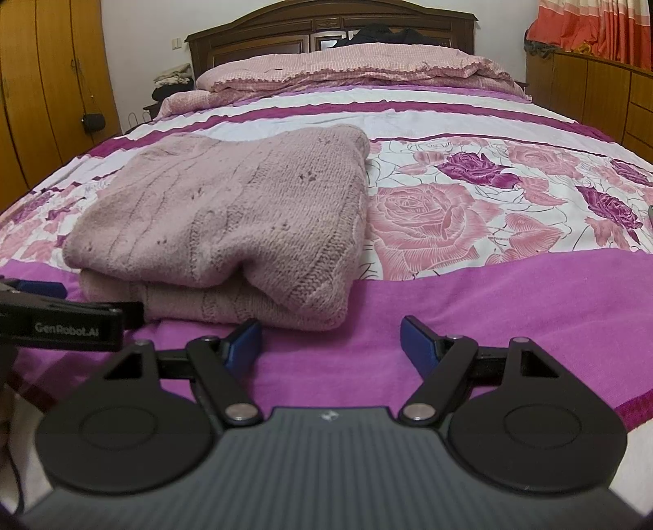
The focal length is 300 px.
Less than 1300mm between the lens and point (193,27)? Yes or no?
no
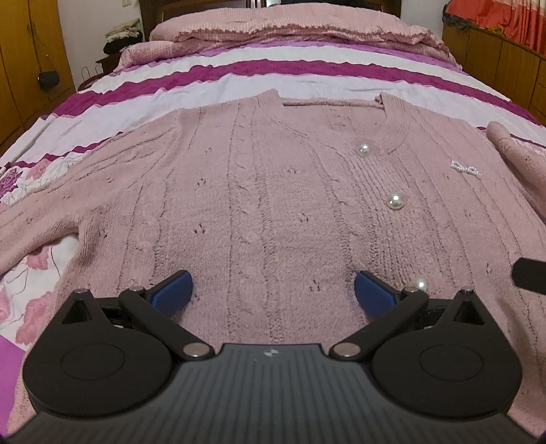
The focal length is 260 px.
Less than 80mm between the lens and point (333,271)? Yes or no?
no
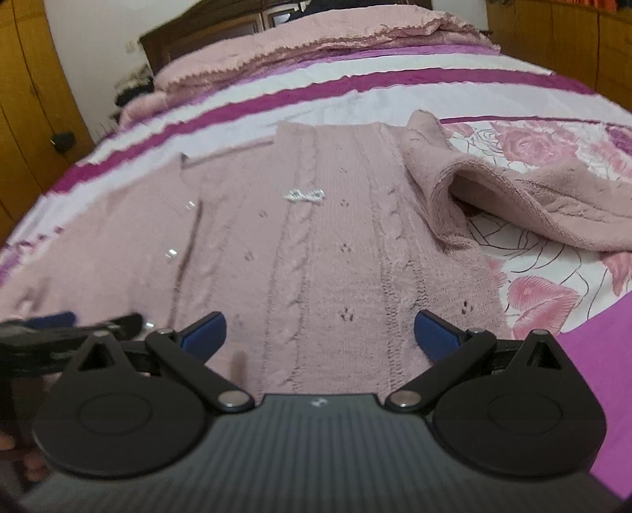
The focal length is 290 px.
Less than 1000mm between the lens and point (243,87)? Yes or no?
yes
